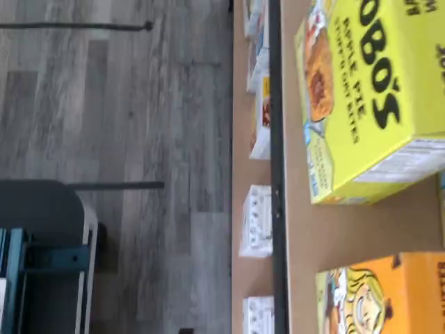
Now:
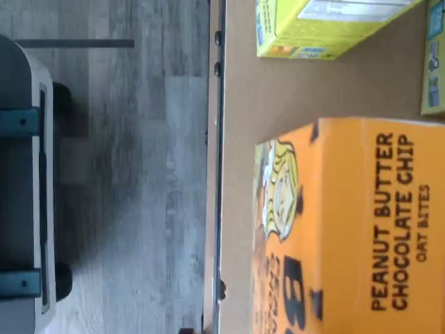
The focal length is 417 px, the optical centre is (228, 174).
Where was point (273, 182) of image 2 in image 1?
[350, 301]
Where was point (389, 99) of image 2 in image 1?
[417, 235]
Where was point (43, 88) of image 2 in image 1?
[91, 227]
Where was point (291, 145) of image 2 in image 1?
[370, 271]
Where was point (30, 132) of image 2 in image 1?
[80, 268]
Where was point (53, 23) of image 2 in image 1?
[93, 170]
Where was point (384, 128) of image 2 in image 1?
[441, 258]
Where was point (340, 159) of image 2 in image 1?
[417, 279]
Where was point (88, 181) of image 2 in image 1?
[114, 316]
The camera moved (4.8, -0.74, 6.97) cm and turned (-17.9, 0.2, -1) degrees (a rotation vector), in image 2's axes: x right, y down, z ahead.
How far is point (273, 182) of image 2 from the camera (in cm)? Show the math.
Match in image 1: (350, 301)
Lens distortion: small
With the camera's turn undone = (350, 301) rotated by (17.9, -0.2, 1) degrees = (342, 169)
Parallax in x = 342 − 273 = 69 px
Pixels from centre = 342 − 228 = 114 px
Depth = (focal length × move right − pixels from centre × move ahead) / parallax = (417 × 4.8 − 114 × 6.97) / 69 = (2001.6 − 794.58) / 69 = 1207.02 / 69 = 17.5 cm
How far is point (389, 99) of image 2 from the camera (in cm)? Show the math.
Match in image 1: (417, 235)
Lens distortion: small
With the camera's turn undone = (417, 235) rotated by (17.9, -0.2, 1) degrees = (416, 107)
Parallax in x = 416 − 389 = 27 px
Pixels from centre = 416 − 228 = 188 px
Depth = (focal length × move right − pixels from centre × move ahead) / parallax = (417 × 4.8 − 188 × 6.97) / 27 = (2001.6 − 1310.36) / 27 = 691.24 / 27 = 25.6 cm
